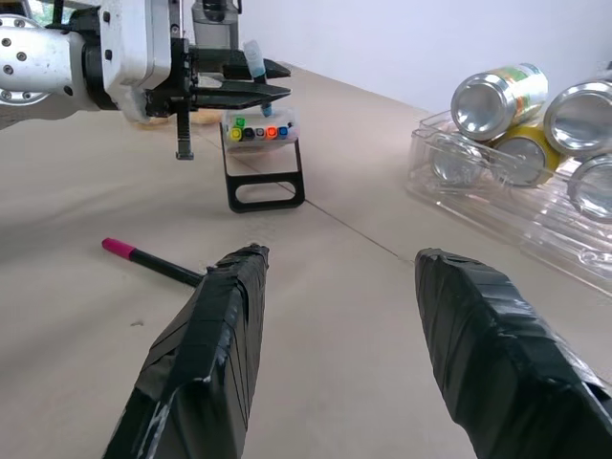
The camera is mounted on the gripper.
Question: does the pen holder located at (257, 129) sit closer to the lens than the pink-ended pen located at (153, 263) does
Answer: No

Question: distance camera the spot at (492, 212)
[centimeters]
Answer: 36.2 cm

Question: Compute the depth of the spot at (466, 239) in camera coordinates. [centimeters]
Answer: 34.6 cm

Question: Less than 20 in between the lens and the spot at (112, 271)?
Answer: Yes

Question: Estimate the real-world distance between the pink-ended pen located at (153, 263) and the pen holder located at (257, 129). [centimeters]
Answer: 14.6 cm

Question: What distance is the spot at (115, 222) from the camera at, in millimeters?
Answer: 337 mm

